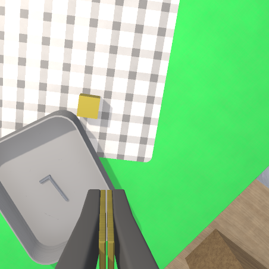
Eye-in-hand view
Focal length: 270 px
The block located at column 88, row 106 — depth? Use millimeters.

376 mm.

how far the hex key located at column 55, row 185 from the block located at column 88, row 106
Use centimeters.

14.6 cm.

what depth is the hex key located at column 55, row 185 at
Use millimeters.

424 mm.

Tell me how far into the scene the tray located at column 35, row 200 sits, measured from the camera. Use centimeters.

43.1 cm.

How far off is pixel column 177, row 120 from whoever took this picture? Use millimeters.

430 mm.

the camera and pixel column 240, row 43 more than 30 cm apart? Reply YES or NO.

YES.

